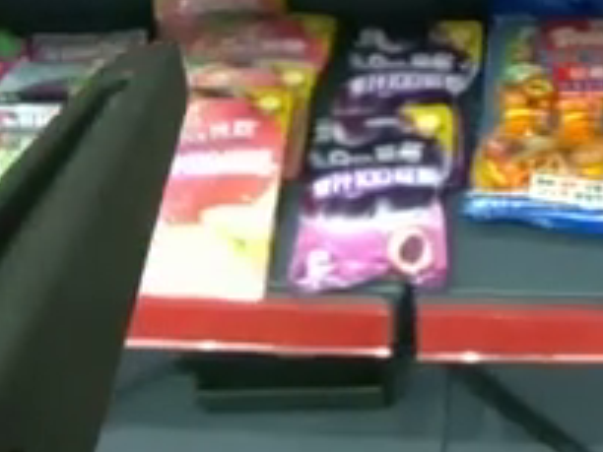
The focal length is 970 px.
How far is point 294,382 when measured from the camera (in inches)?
40.23

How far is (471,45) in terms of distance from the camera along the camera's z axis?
756 millimetres

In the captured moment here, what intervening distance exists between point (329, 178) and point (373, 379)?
35.5 centimetres

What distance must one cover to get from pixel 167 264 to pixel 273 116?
0.419 feet

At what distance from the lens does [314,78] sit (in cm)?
76.2

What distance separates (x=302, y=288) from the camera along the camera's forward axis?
666mm

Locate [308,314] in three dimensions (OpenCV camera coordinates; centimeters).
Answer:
(0.8, 5.9, 66.9)

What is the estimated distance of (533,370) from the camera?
101.1 cm

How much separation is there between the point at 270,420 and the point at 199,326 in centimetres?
36.6

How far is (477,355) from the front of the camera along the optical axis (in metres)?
0.645

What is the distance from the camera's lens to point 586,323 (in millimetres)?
625

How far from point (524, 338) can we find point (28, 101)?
0.432 meters

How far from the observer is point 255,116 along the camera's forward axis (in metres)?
0.721

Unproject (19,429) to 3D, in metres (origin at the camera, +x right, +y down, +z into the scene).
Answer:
(-0.022, 0.016, 0.088)

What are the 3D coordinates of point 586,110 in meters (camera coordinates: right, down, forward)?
(0.207, -0.082, 0.681)

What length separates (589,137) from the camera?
66.7 cm
